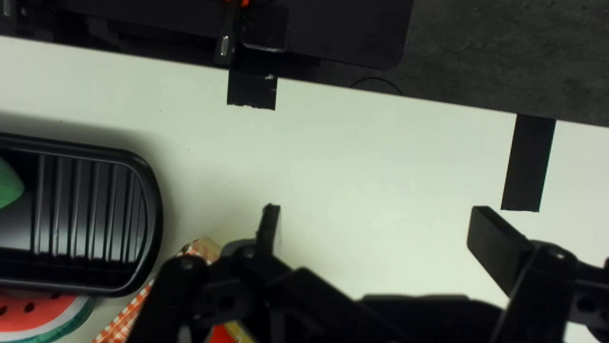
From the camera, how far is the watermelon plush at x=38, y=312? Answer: 33.6 cm
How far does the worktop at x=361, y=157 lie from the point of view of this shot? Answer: 38.4 cm
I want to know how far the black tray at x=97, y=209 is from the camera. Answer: 36.0 cm
